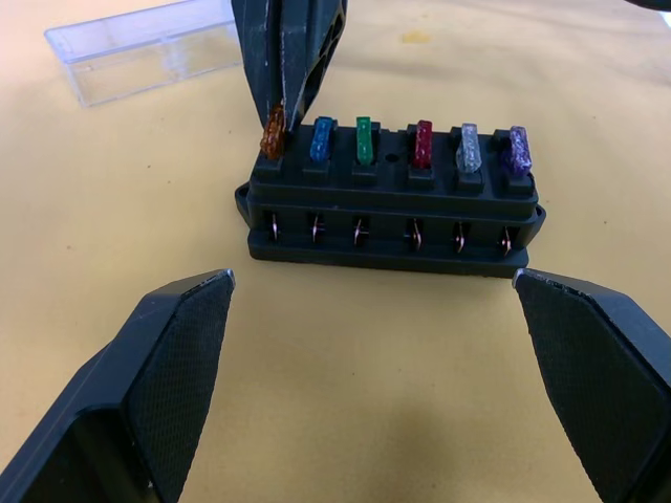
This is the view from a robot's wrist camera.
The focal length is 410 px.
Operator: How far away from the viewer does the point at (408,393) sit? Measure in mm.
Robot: ~115 mm.
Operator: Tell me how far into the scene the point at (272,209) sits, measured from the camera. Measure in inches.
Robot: ~5 in.
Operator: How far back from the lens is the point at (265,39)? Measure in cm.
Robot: ~13 cm.
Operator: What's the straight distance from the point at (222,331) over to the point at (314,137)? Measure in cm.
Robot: ~7 cm.
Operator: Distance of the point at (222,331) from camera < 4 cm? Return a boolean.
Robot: False
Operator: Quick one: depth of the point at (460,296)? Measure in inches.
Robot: ~5 in.
